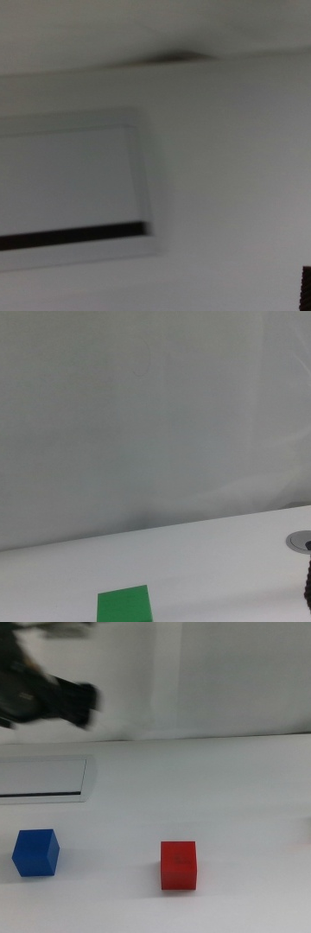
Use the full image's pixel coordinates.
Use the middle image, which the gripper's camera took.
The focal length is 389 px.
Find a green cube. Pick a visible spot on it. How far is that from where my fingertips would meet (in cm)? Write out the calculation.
Where the fingertips would meet: pixel (152, 574), depth ≈ 11.9 cm
Green cube: pixel (123, 603), depth ≈ 37.9 cm
Ahead = object depth - fingertip depth = 37.9 - 11.9 = 26.0 cm
Right of the fingertips ≈ -1.2 cm
Down from the fingertips ≈ 9.8 cm
Straight-line distance = sqrt(ahead^2 + right^2 + down^2) = sqrt(26.0^2 + (-1.2)^2 + 9.8^2) = 27.8 cm
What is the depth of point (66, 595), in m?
0.485
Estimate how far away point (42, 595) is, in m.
0.495
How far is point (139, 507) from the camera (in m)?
0.624
